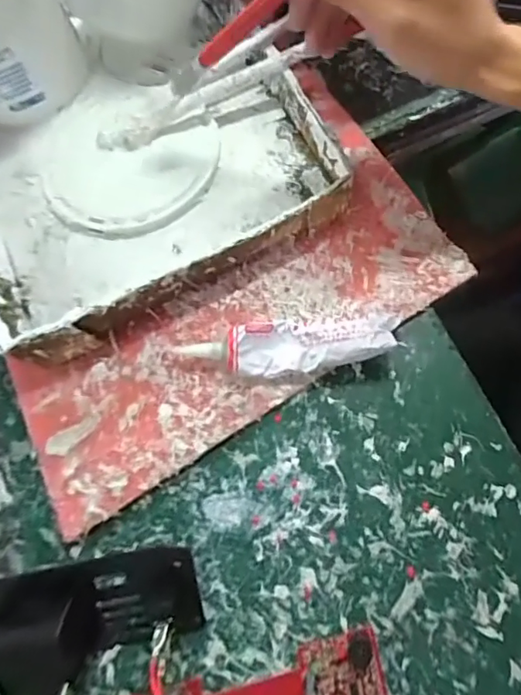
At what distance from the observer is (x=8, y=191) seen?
15.03 inches

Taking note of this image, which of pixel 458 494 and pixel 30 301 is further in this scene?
pixel 30 301

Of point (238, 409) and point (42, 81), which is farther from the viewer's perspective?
point (42, 81)

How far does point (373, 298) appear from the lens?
1.046 feet

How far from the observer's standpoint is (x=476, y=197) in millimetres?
1070

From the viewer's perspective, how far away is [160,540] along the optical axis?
315 millimetres

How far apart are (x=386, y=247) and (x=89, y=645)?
26.2cm

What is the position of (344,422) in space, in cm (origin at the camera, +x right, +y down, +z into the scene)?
(5.1, 4.0, 31.1)

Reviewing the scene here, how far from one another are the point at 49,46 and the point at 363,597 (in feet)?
1.341

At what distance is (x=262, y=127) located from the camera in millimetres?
363

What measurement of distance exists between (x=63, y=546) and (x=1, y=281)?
0.520ft

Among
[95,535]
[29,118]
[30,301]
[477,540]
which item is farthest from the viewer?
[29,118]

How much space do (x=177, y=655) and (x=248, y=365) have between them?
0.458ft

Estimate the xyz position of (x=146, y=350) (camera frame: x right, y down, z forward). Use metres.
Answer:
(-0.068, -0.004, 0.337)

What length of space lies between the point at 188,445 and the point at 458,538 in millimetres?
155

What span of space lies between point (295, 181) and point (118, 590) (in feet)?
0.823

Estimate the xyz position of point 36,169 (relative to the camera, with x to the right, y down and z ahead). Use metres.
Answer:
(-0.163, -0.135, 0.381)

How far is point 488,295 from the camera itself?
102.5 centimetres

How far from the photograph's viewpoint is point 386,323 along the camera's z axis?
299 millimetres

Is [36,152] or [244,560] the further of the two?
[36,152]

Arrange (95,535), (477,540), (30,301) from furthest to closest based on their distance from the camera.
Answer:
(30,301) → (95,535) → (477,540)

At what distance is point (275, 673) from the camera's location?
0.947 feet

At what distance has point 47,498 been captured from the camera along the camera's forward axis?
0.332 metres
